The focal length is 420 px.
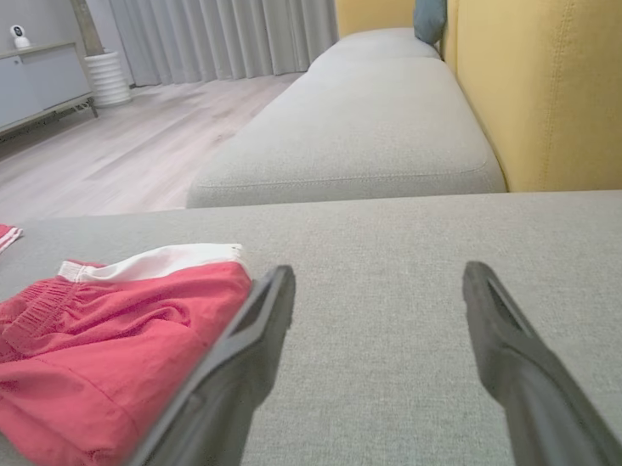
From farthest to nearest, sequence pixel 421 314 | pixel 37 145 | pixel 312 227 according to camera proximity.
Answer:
pixel 37 145
pixel 312 227
pixel 421 314

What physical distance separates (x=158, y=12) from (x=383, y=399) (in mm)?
4304

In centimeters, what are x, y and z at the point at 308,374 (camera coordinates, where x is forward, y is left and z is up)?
(27.8, 0.2, -9.4)

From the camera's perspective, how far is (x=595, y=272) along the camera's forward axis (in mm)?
309

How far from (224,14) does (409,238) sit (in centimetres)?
388.4

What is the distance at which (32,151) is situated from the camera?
257.3 cm

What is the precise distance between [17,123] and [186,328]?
279.5cm

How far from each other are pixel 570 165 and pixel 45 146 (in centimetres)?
280.8

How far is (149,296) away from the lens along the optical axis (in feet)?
1.06

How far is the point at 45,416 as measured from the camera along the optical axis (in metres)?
0.26

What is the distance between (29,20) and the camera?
10.091ft

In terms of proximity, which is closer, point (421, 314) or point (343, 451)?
point (343, 451)

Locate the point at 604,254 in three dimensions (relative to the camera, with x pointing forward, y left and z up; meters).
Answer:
(0.327, -0.253, -0.018)

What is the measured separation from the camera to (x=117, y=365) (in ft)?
0.88

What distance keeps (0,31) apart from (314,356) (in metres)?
3.51

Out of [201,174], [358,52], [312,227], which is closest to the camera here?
[312,227]

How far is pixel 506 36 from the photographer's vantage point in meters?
0.70

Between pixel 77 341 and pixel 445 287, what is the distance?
0.27m

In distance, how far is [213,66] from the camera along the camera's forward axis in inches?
155.22

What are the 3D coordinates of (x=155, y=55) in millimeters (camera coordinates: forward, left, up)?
(4003, 1382, 1595)

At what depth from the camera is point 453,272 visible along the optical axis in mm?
337

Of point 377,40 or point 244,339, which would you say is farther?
point 377,40

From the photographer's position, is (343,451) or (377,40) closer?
(343,451)
